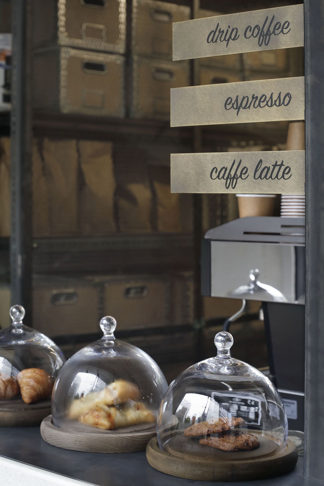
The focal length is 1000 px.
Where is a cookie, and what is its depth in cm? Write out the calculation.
Position in the image: (213, 426)
Endpoints: (183, 432), (244, 421)
Size in the image = √((244 - 183)² + (432 - 421)²) = 62 px
Real size ≈ 10.3 cm
Distance from the camera = focal length · real size / size in the image = 1000 · 10.3 / 62 = 166.1 cm
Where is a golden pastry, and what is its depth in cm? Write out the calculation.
Position in the image: (116, 417)
Endpoints: (77, 419), (153, 415)
Size in the image = √((153 - 77)² + (419 - 415)²) = 76 px
Real size ≈ 13.8 cm
Distance from the camera = focal length · real size / size in the image = 1000 · 13.8 / 76 = 181.6 cm
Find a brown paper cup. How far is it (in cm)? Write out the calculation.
Position in the image: (255, 205)
Endpoints: (238, 205), (274, 204)
Size in the image = √((274 - 238)² + (205 - 204)²) = 36 px
Real size ≈ 8.8 cm
Distance from the camera = focal length · real size / size in the image = 1000 · 8.8 / 36 = 244.4 cm
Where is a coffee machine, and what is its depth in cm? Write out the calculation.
Position in the image: (269, 284)
Endpoints: (242, 218), (303, 429)
Size in the image = √((303 - 242)² + (429 - 218)²) = 220 px
Real size ≈ 54.9 cm
Distance from the camera = focal length · real size / size in the image = 1000 · 54.9 / 220 = 249.5 cm
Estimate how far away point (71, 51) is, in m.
3.617
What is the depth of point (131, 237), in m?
3.887
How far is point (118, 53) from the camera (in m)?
3.807
